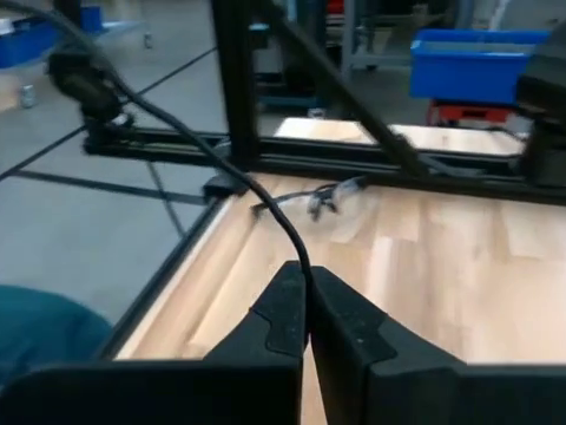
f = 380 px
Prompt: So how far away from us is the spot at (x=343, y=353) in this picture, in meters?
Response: 0.070 meters

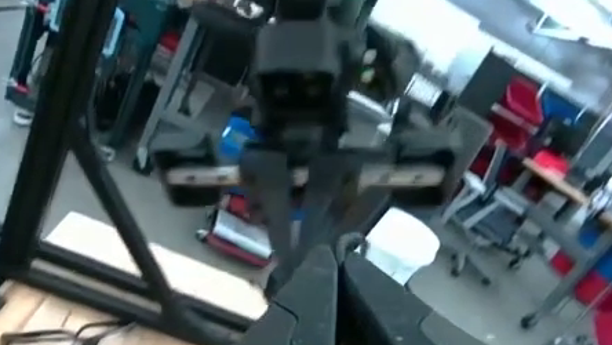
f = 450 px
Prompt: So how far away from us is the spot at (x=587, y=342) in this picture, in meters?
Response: 2.970 meters

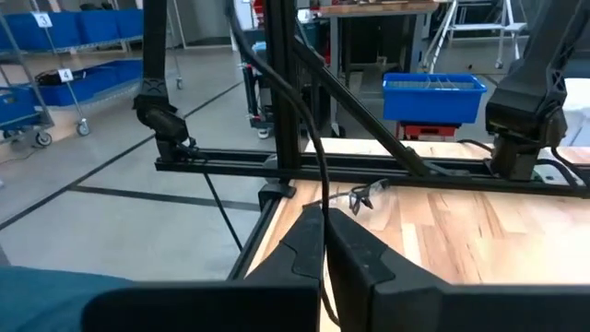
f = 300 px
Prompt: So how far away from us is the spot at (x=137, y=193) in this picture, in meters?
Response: 1.940 meters

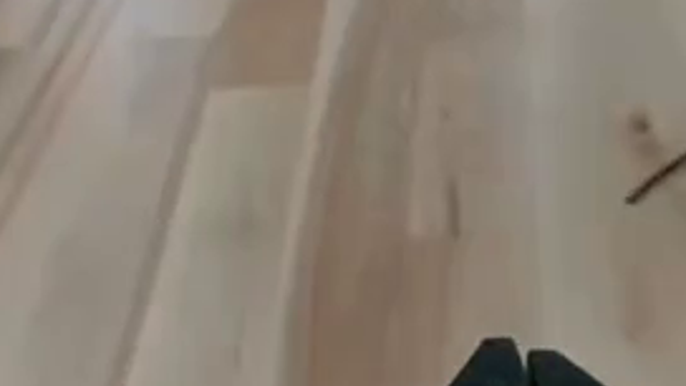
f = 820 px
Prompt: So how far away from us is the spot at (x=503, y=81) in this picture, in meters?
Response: 0.317 meters

